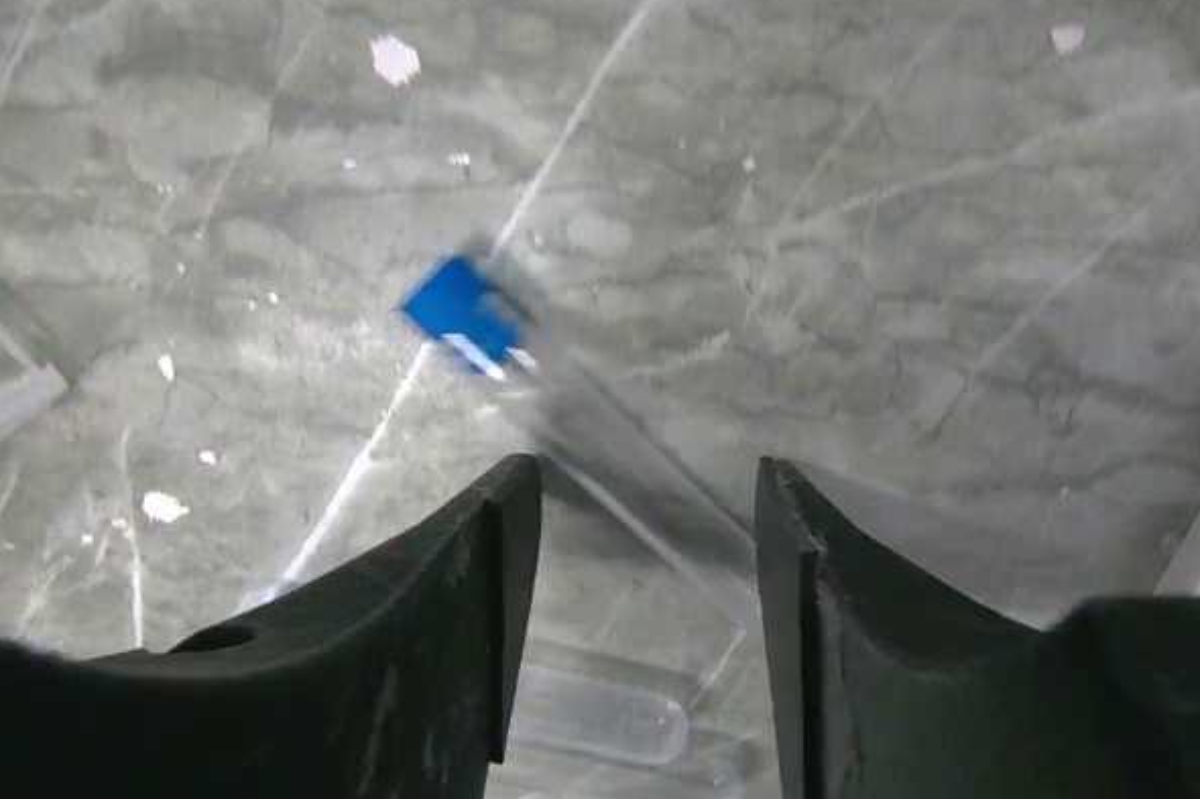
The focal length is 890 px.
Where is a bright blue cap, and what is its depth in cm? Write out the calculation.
Pixel: (452, 310)
Edge pixels: (426, 279), (508, 352)
Apparent size = √((508 − 426)² + (352 − 279)²) = 110 px
Actual size ≈ 1.8 cm
Distance from the camera = focal length × actual size ÷ apparent size = 890 × 1.8 ÷ 110 = 14.6 cm
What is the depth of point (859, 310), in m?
0.140
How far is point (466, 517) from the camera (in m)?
0.118
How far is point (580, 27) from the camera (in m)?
0.128
